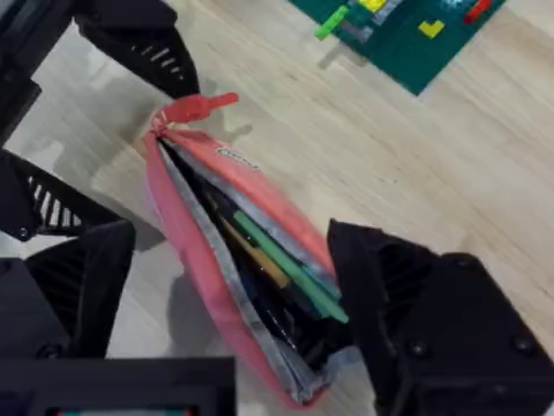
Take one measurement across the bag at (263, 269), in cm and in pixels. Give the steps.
Actual span ≈ 22.3 cm
Opposite edges: (171, 104), (328, 385)
Span in pixels = √((328 − 171)² + (385 − 104)²) = 322 px
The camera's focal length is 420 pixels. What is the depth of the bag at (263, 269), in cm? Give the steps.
Depth = focal length × actual span / span in pixels = 420 × 22.3 / 322 = 29.1 cm
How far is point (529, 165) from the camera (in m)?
0.345
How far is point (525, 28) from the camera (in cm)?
36.9
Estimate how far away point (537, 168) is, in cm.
34.4
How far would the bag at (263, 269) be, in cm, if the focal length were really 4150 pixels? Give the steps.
Depth = focal length × actual span / span in pixels = 4150 × 22.3 / 322 = 287.4 cm
